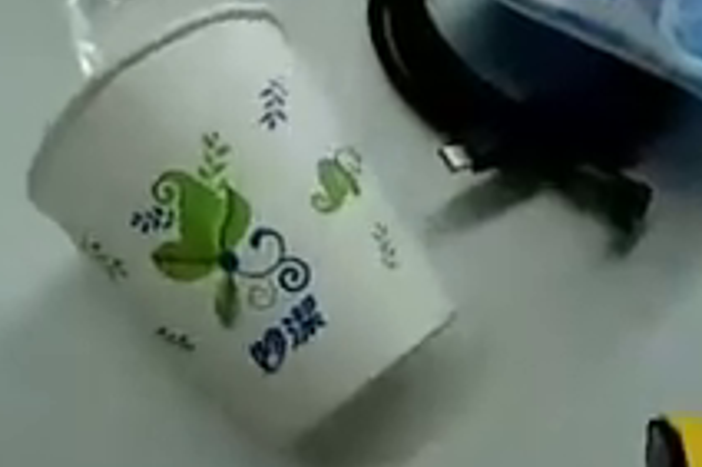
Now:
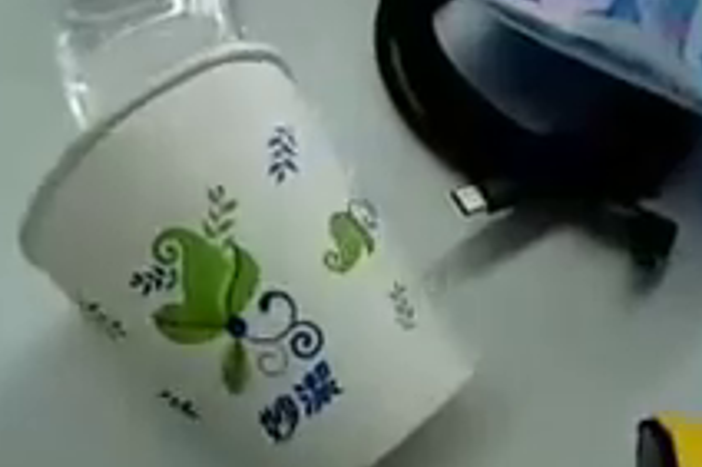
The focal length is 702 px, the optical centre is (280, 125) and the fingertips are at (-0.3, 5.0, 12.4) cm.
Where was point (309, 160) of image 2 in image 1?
[299, 110]
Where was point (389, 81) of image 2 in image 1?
[380, 49]
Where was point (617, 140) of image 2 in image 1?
[597, 114]
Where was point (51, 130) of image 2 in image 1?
[57, 88]
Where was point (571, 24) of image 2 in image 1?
out of view
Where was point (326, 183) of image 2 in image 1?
[315, 132]
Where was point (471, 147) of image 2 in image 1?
[457, 111]
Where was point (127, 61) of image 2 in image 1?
[133, 20]
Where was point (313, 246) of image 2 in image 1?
[301, 188]
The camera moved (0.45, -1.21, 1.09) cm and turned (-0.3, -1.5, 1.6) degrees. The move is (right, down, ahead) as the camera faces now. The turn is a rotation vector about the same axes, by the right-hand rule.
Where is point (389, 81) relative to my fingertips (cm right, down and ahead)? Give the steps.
In image 1: (380, 49)
Lens distortion: small
Corrected for the turn = (380, 49) rotated by (0.3, 1.5, -1.6) degrees = (397, 42)
Disparity in y = 42 - 81 = -39 px
Pixels from centre = 42 - 125 = -83 px
Depth = (focal length * move down - pixels from centre * move ahead) / disparity = (702 * (-1.21) - (-83) * 1.09) / (-39) = (-849.42 - (-90.47)) / (-39) = -758.95 / (-39) = 19.5 cm
Right of the camera = (x - centre x) * depth / focal length = (389 - 280) * 19.5 / 702 = 3.0 cm
Down from the camera = (y - centre y) * depth / focal length = (81 - 125) * 19.5 / 702 = -1.2 cm
From the fingertips = (right, down, depth) - fingertips = (3.0, -1.2, 19.5) - (-0.3, 5.0, 12.4) = (3.3, -6.2, 7.1) cm
Between the fingers? no
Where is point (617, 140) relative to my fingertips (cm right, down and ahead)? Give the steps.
In image 1: (597, 114)
Lens distortion: too large to triangulate
Depth by eye: about 17.6 cm
Right of the camera: about 9.2 cm
Down from the camera: about 0.4 cm
From the fingertips = (right, down, depth) - fingertips = (9.2, 0.4, 17.6) - (-0.3, 5.0, 12.4) = (9.5, -4.6, 5.2) cm
Between the fingers? no
